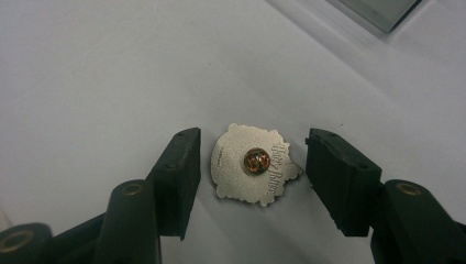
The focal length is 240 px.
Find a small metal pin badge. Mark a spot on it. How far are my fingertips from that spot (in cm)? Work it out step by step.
Where the fingertips would meet: at (251, 145), depth ~ 11.2 cm
Small metal pin badge: at (253, 164), depth ~ 10.5 cm
Forward = object depth - fingertip depth = 10.5 - 11.2 = -0.7 cm
Right of the fingertips ~ 0.0 cm
Down from the fingertips ~ 0.8 cm
Total distance = sqrt(forward**2 + right**2 + down**2) = sqrt((-0.7)**2 + 0.0**2 + 0.8**2) = 1.1 cm
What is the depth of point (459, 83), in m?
0.122
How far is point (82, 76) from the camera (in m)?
0.127
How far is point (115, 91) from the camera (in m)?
0.124
